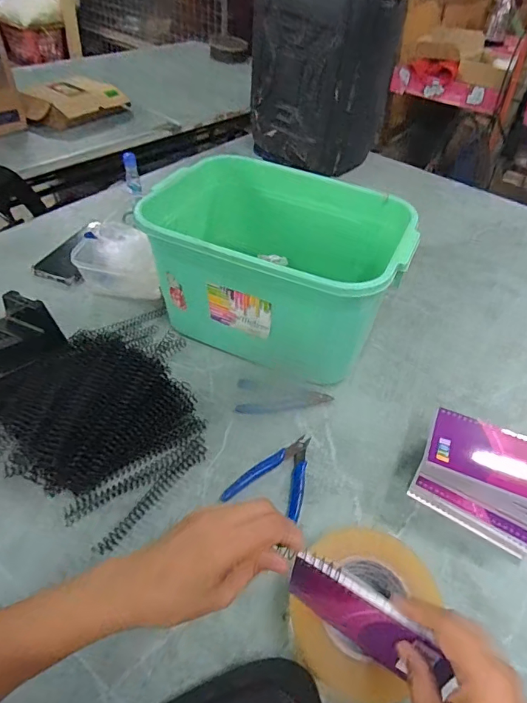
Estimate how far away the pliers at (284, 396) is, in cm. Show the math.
Edge pixels: (244, 396), (333, 396)
Physical size parallel to the image plane ≈ 12.1 cm
Size in pixels = 333 − 244 = 89 px
Focal length ≈ 440 px
Depth = focal length × physical size / size in pixels = 440 × 12.1 / 89 = 59.8 cm
